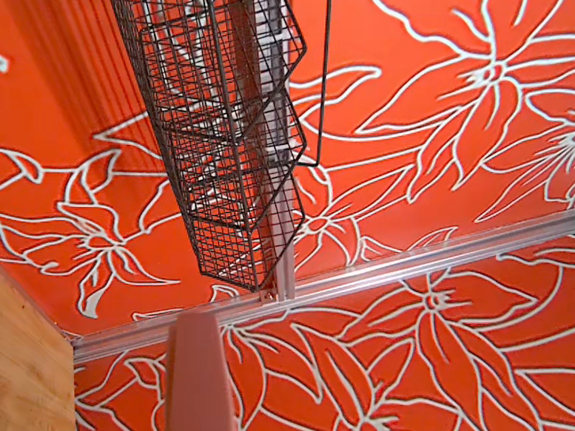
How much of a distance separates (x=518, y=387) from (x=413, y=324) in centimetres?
16.7

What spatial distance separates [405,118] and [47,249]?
0.500 metres

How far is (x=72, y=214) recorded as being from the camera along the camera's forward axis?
1.998ft

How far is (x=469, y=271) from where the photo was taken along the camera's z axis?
97.1cm

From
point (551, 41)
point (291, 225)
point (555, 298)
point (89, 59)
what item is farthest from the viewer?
point (555, 298)

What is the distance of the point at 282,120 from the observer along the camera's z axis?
54.3cm

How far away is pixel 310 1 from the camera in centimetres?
47.9

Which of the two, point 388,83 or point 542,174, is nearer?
point 388,83

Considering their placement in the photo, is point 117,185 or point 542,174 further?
point 542,174

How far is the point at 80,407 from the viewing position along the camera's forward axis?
0.832 meters

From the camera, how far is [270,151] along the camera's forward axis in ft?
1.921

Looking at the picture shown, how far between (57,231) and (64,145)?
6.07 inches

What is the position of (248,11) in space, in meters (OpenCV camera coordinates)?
(-0.037, -0.167, 0.434)

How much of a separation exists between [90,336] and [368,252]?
52.1 centimetres

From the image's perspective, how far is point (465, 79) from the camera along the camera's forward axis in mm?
639

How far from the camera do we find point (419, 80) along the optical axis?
2.015ft

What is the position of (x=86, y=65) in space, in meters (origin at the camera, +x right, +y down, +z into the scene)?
(-0.197, -0.138, 0.456)

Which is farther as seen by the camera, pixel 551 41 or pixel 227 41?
pixel 551 41

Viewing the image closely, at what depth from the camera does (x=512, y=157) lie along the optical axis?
0.803 meters

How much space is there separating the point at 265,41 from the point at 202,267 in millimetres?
225

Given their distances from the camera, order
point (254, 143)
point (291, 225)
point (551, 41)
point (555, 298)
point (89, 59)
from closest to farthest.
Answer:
point (89, 59) → point (254, 143) → point (551, 41) → point (291, 225) → point (555, 298)

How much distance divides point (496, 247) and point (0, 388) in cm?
84.1

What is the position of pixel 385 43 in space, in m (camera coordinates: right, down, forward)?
(0.096, -0.169, 0.554)
